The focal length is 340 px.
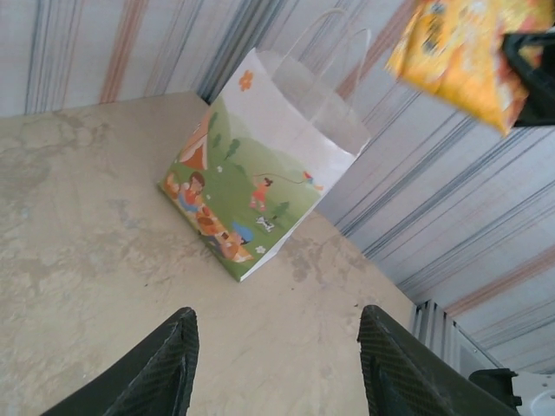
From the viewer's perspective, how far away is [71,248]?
40.4 centimetres

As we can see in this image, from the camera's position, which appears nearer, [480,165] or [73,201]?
[73,201]

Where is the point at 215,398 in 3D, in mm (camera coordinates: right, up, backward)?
(-67, -221, -385)

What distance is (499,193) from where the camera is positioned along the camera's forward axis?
65.2 cm

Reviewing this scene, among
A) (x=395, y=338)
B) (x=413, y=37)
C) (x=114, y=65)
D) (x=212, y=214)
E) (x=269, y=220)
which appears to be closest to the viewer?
(x=395, y=338)

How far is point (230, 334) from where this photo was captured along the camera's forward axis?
44.8 cm

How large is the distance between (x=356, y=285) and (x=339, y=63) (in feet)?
1.493

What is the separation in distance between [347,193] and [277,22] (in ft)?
1.335

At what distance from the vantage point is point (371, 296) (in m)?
0.673

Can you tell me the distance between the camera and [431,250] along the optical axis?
2.471ft

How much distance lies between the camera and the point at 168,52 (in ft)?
2.087

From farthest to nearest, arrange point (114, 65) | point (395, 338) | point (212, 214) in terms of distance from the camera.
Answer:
1. point (114, 65)
2. point (212, 214)
3. point (395, 338)

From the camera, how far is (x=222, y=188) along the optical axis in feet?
1.477

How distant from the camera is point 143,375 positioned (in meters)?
0.066

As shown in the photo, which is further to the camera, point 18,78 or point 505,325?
point 505,325

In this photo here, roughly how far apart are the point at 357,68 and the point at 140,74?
424 mm

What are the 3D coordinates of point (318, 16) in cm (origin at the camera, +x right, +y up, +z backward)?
(9.1, 38.5, -68.1)

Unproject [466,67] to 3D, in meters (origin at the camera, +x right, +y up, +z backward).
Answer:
(0.136, 0.098, -0.236)

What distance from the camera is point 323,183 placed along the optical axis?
1.272 feet

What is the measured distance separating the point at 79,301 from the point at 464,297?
762 mm

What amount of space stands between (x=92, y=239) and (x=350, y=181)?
54.9 cm

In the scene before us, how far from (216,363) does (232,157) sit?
25.5cm

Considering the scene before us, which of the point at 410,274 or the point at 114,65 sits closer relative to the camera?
the point at 114,65
